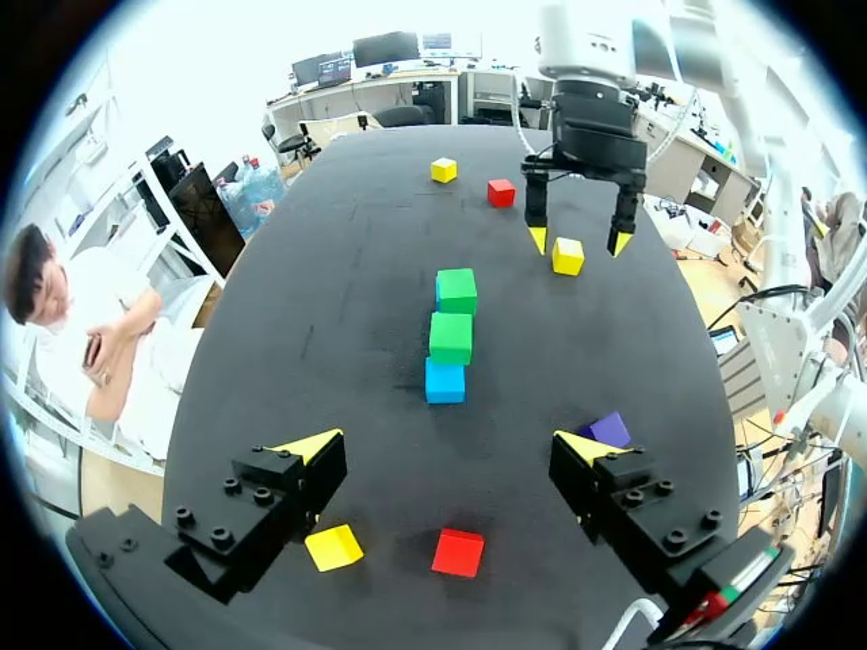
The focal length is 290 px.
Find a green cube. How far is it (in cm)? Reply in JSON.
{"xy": [450, 328], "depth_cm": 20.9}
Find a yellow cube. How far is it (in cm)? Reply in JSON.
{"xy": [566, 256], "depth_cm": 28.9}
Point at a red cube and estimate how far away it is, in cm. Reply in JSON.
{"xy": [458, 549], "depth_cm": 15.2}
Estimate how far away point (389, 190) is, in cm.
41.7
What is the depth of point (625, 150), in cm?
16.6
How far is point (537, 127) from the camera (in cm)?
219.3
